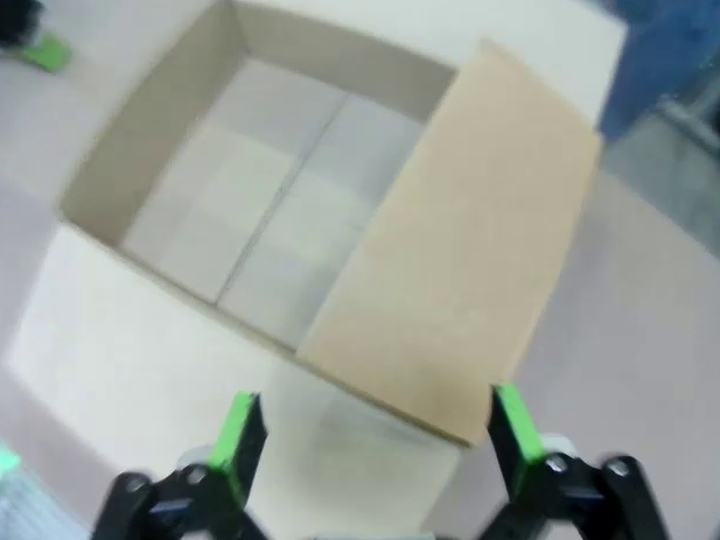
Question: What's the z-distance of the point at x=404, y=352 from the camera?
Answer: 0.228 m.

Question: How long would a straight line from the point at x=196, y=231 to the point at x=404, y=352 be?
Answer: 0.245 m.

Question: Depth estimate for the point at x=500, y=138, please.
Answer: 0.251 m.

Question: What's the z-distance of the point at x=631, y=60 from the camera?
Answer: 0.623 m.

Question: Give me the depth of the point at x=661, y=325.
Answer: 0.350 m.

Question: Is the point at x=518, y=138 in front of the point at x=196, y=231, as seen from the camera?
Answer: Yes.

